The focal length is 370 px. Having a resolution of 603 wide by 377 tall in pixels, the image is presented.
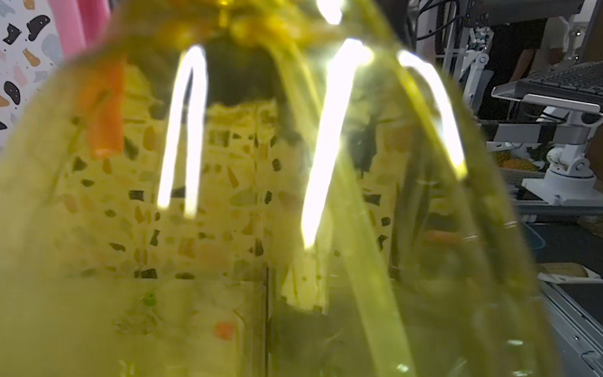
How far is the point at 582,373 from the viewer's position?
0.67 meters

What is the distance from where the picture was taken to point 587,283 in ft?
2.99

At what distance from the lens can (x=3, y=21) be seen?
64.4 centimetres

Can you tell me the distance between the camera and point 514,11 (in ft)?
2.00

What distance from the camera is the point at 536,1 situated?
0.64 m

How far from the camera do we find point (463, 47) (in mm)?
697

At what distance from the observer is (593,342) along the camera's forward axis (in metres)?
0.73

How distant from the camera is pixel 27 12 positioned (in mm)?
648

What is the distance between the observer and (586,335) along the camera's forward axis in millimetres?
752
